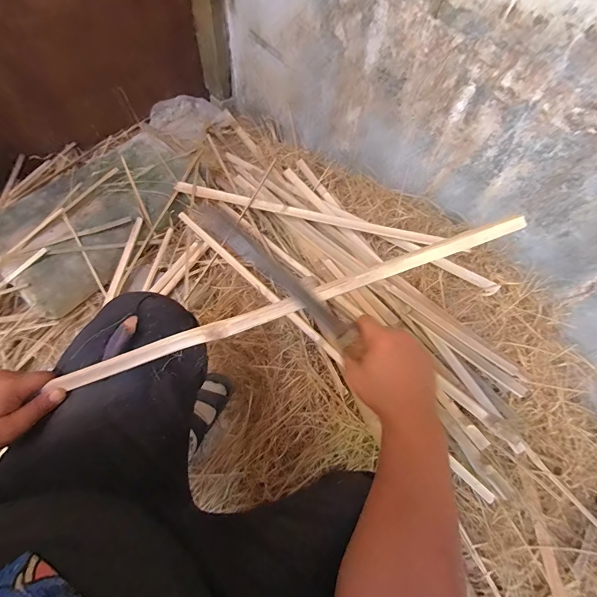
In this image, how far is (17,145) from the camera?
115.2 centimetres

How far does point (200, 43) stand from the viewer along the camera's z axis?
44.22 inches

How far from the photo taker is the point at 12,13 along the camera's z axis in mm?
891

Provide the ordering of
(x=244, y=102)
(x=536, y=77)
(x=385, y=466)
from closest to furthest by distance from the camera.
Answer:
(x=385, y=466) → (x=536, y=77) → (x=244, y=102)

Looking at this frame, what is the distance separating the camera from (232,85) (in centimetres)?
121.2

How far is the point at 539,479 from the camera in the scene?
730mm

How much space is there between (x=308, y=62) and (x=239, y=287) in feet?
2.042

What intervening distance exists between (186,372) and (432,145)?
27.51 inches

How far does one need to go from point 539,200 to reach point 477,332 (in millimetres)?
291

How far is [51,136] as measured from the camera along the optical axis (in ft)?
3.866

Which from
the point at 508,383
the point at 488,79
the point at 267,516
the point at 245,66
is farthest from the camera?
the point at 245,66

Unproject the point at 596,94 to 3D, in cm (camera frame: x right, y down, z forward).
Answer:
(44.0, -30.2, 49.5)

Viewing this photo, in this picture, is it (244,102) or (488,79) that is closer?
(488,79)

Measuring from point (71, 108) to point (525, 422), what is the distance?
5.361 feet

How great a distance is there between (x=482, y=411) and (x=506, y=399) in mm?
104

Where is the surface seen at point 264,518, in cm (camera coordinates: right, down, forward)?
(-4.4, 28.4, 43.2)

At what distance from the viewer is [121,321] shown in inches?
17.08

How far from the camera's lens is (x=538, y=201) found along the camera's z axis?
0.641 metres

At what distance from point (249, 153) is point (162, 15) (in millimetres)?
493

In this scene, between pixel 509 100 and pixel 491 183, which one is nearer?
pixel 509 100

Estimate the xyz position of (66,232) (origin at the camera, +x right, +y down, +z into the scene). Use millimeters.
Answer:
(-601, -171, 866)

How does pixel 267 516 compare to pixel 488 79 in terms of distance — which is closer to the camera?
pixel 267 516

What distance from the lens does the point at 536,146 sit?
0.594 metres
